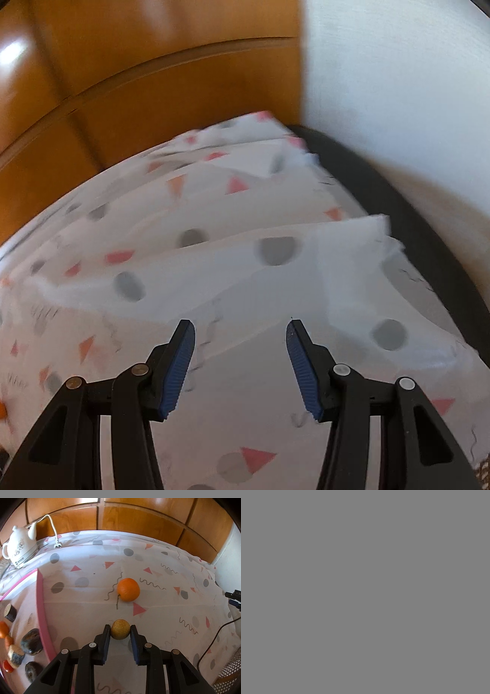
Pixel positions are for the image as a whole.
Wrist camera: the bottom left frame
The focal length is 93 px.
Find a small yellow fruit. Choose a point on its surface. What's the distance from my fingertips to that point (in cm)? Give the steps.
Where the fingertips would meet: pixel (119, 627), depth ≈ 13.1 cm
Small yellow fruit: pixel (120, 629), depth ≈ 10.7 cm
Ahead = object depth − fingertip depth = 10.7 − 13.1 = -2.4 cm
Right of the fingertips ≈ 0.1 cm
Down from the fingertips ≈ -0.4 cm
Distance = √(ahead² + right² + down²) = √((-2.4)² + 0.1² + (-0.4)²) = 2.4 cm
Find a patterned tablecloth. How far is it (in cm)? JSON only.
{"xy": [165, 618], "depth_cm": 16.4}
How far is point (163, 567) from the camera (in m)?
0.255
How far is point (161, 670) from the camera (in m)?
0.046
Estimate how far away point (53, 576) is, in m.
0.174
